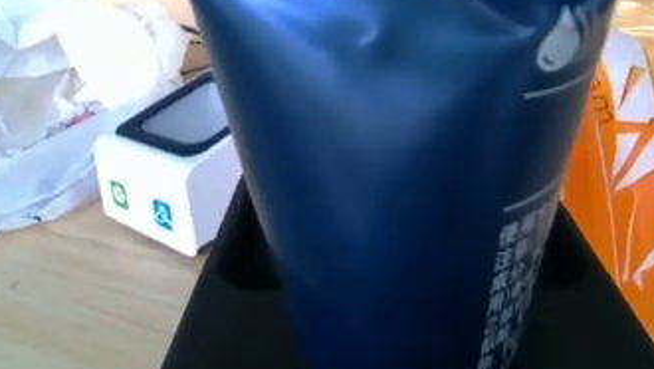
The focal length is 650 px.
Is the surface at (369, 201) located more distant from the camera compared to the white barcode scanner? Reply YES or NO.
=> NO
